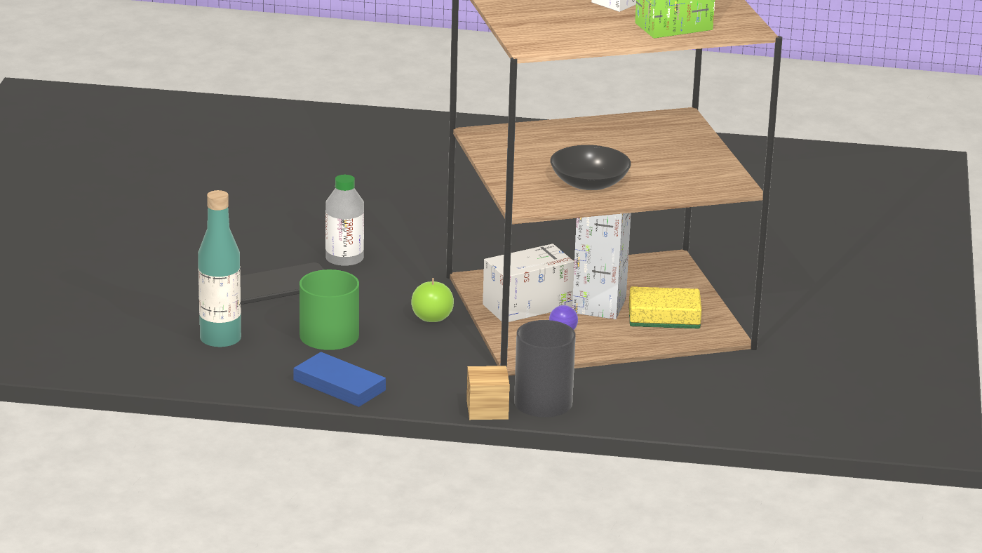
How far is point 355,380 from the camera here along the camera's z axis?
391.6cm

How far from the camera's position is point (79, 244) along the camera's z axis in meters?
4.31

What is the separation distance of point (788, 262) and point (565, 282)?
402mm

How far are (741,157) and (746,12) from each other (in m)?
0.76

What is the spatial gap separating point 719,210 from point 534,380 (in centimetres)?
73.8

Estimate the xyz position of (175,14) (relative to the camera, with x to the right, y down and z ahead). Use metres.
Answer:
(-0.845, -0.702, 7.435)

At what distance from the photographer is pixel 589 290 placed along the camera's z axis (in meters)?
4.12

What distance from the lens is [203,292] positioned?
400.4 centimetres

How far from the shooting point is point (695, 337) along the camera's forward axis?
4.08 metres

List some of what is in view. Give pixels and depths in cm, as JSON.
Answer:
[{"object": "box", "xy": [601, 264], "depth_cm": 409.0}]

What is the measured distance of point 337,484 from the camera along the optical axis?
5352mm

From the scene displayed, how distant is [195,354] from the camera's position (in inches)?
157.96

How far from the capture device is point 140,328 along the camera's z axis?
13.381ft

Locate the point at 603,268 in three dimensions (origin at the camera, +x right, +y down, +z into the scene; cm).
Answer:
(16.6, -1.2, 409.2)

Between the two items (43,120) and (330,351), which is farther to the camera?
(43,120)

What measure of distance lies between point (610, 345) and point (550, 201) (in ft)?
0.86

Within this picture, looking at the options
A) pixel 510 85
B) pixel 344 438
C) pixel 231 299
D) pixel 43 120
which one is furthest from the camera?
pixel 344 438

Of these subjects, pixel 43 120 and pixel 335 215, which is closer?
pixel 335 215
